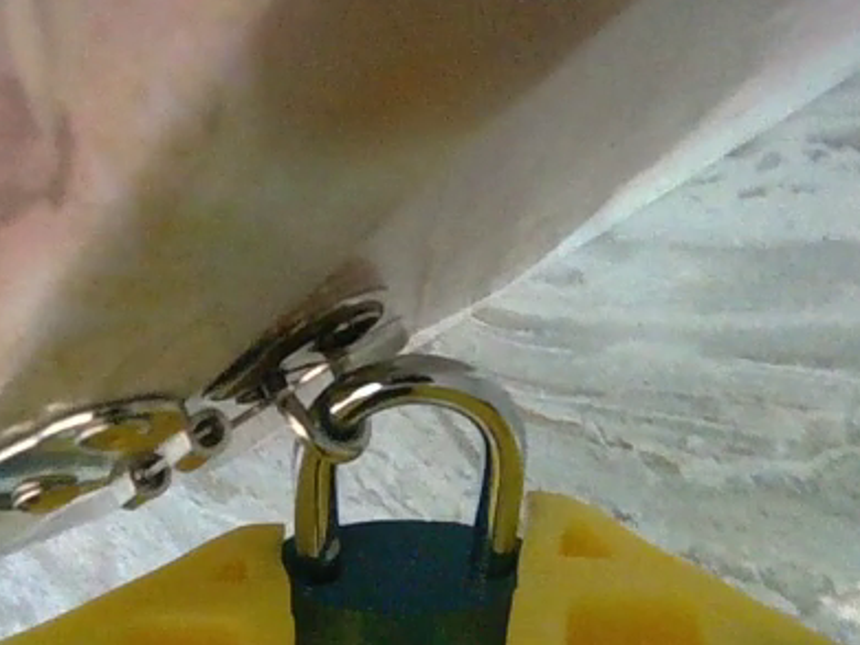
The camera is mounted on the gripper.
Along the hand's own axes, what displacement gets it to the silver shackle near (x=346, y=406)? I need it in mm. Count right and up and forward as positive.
[-4, 28, -9]
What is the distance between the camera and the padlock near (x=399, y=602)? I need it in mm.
73
